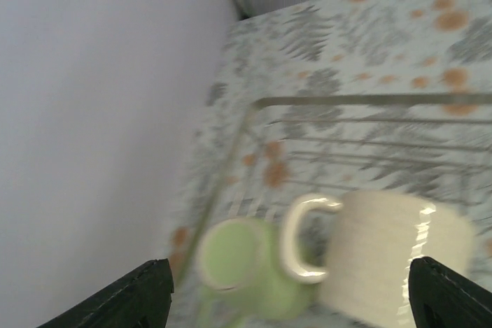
Prompt: Which direction, right or left, gets the cream mug at (395, 227) over to the green cup at (245, 280)?
[a] left
[b] right
Response: a

Prompt: Ignoring left and right, is the cream mug at (395, 227) up or down from the green cup at (245, 280) in the picture?
[a] up
[b] down
Response: a

